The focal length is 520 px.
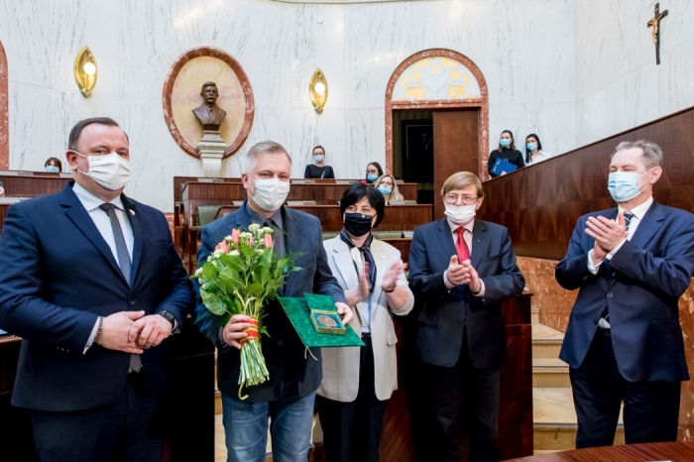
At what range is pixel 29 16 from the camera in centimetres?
636

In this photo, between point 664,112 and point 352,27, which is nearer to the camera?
point 664,112

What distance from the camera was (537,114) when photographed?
24.6ft

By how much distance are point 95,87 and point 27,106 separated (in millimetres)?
843

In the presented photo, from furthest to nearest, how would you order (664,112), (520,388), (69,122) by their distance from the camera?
(69,122) > (664,112) > (520,388)

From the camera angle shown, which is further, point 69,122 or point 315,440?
point 69,122

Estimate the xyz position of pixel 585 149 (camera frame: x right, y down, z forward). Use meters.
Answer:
(1.91, -0.65, 4.13)

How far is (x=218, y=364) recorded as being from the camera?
1557 mm

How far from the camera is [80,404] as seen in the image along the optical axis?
128 centimetres

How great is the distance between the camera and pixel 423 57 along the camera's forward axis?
305 inches

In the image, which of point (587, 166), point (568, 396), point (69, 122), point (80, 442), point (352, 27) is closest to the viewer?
point (80, 442)

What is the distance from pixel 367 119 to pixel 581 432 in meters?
6.60

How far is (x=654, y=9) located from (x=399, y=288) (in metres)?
5.29

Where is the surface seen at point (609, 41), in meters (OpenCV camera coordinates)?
(3.25, -2.35, 6.40)

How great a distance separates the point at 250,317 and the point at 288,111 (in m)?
6.89

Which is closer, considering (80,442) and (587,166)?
(80,442)

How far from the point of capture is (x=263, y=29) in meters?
7.78

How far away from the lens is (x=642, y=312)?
1.73 m

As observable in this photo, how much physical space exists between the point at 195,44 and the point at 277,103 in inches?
55.3

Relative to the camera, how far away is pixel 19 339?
61.4 inches

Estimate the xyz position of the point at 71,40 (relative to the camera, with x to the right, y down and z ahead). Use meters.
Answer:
(-3.52, -2.44, 6.60)

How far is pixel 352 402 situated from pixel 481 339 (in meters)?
0.53

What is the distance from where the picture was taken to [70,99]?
6617 mm
